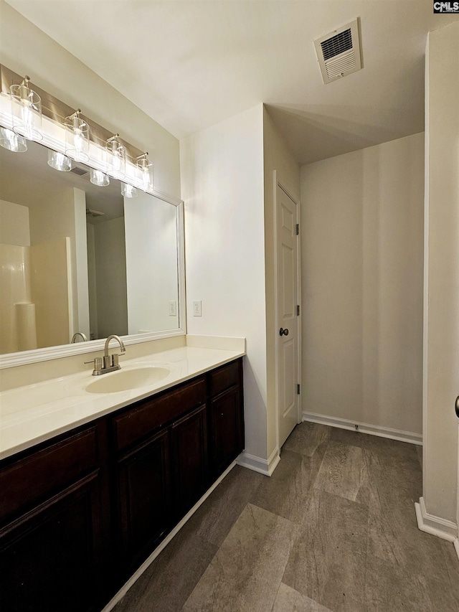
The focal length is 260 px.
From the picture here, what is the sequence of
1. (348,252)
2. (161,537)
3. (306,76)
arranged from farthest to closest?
(348,252) → (306,76) → (161,537)

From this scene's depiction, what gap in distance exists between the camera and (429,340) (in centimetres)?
133

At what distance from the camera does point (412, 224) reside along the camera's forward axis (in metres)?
2.11

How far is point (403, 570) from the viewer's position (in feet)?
3.84

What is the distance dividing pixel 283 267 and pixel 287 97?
1135 millimetres

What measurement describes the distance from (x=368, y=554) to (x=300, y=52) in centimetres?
257

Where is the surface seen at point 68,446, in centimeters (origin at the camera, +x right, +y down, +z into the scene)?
(-53, 46, 84)

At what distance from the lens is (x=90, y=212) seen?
5.02ft

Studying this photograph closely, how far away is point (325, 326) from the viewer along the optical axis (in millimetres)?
2494

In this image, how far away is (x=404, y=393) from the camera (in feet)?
7.14

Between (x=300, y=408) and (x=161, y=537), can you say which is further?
(x=300, y=408)

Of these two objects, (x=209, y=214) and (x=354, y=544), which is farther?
(x=209, y=214)

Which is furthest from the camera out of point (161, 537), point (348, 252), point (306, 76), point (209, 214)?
point (348, 252)

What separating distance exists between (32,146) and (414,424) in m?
3.19

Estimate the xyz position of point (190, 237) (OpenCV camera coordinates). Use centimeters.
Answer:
(-32, -55, 209)

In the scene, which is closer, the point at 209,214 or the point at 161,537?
the point at 161,537

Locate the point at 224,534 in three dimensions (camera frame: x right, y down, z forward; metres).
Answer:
(-0.03, 1.20, 1.36)

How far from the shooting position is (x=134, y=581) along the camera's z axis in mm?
1129

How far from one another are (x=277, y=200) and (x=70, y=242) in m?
1.44

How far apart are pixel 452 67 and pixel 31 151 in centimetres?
209

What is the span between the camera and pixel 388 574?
1151 millimetres

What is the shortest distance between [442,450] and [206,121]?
2.51 meters

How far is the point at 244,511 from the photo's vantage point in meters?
1.50
